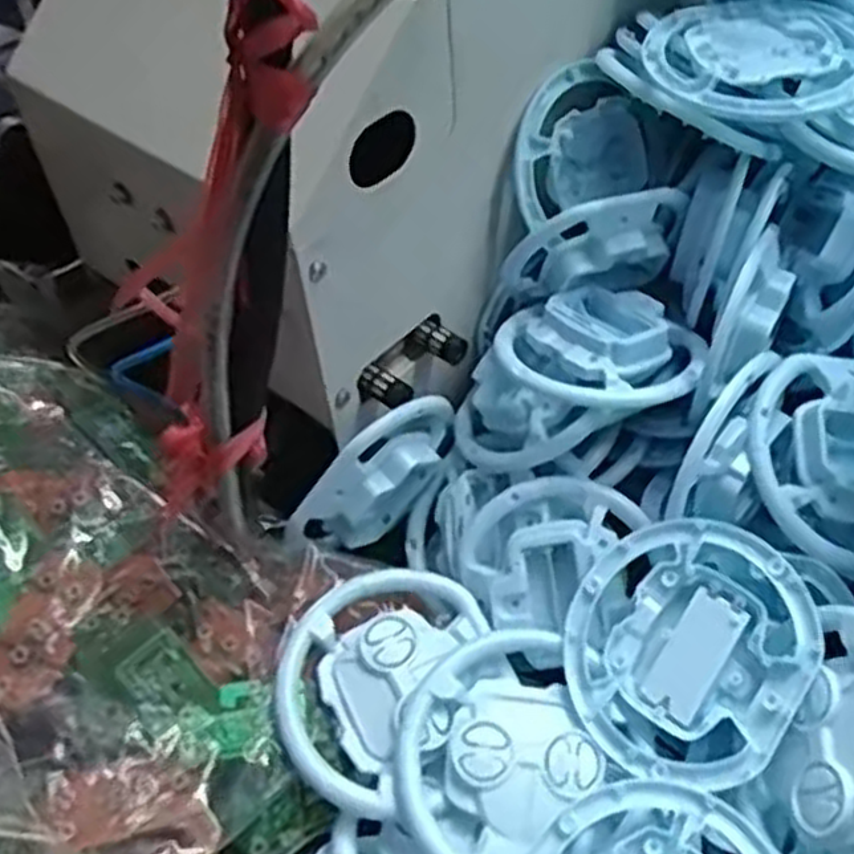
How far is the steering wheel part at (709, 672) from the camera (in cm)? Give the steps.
Opposite edges: (707, 520), (707, 791)
Physical size ≈ 11.4 cm
Size in pixels = 791 - 520 = 271 px
Focal length ≈ 950 px
Depth = focal length · physical size / size in pixels = 950 · 11.4 / 271 = 40.0 cm
